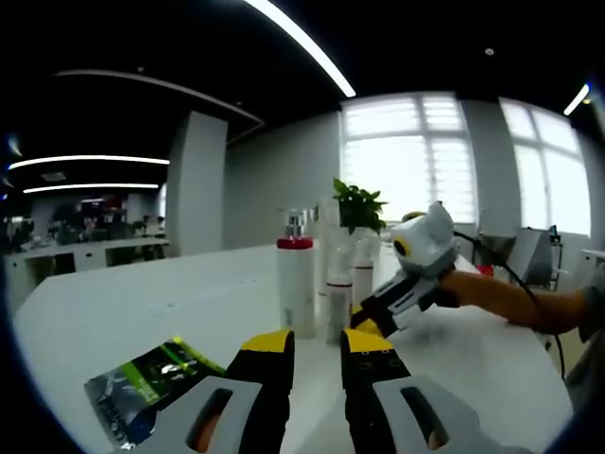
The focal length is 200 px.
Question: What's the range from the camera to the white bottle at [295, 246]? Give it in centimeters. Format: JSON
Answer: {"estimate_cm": 23.1}

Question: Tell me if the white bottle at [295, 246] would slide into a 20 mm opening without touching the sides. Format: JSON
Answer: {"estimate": false}

